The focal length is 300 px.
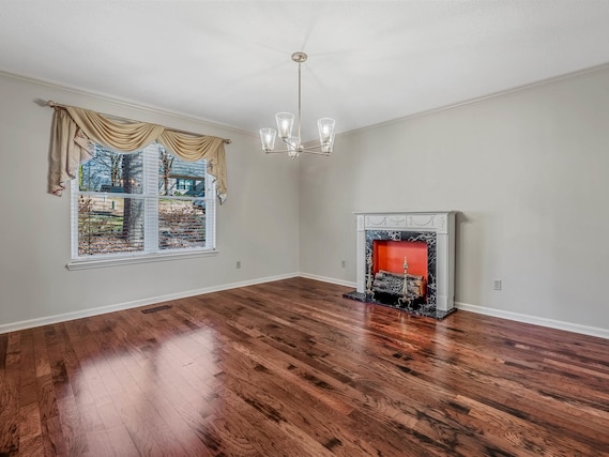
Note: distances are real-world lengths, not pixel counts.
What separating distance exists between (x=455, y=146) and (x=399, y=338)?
8.50 feet

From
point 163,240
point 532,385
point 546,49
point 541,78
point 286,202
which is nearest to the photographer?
point 532,385

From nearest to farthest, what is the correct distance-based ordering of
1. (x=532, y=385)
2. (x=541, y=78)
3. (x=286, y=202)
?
1. (x=532, y=385)
2. (x=541, y=78)
3. (x=286, y=202)

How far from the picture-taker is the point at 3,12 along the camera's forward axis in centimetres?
232

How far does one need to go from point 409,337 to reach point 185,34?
340cm

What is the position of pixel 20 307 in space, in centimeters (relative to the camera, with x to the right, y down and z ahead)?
(-303, 85, 336)

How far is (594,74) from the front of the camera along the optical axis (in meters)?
2.88

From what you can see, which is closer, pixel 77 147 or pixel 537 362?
pixel 537 362

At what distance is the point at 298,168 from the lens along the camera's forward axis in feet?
19.7

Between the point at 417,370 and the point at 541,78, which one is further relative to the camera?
the point at 541,78

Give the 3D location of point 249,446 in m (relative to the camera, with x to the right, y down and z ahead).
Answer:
(-0.28, 1.13, 1.56)

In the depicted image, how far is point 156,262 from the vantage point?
14.2ft

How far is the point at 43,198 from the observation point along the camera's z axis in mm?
3480

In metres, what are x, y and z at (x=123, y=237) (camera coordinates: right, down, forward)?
(-2.40, 0.11, 4.13)

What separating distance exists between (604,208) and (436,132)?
6.60ft

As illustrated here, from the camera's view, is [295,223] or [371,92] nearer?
[371,92]

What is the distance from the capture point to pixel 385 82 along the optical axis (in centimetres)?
332

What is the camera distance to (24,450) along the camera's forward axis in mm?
1597

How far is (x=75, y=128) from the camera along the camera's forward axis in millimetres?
3595

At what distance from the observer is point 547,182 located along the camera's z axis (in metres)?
3.15

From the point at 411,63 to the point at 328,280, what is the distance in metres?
3.69

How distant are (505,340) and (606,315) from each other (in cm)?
106

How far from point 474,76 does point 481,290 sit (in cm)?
248
